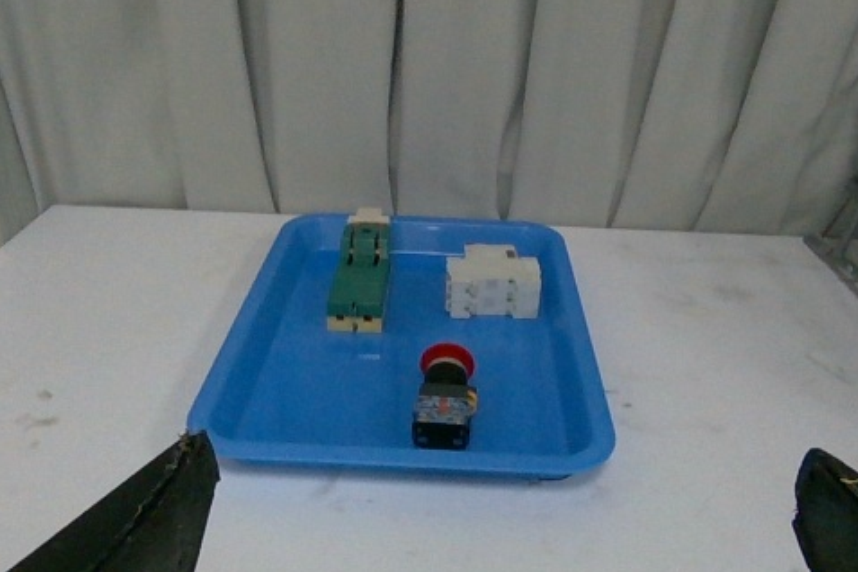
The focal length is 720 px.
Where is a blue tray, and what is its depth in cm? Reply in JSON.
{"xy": [396, 425], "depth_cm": 48.8}
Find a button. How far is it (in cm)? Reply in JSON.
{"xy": [446, 398], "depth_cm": 46.1}
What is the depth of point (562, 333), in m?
0.56
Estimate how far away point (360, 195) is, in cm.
72.8
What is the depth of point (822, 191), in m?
0.72
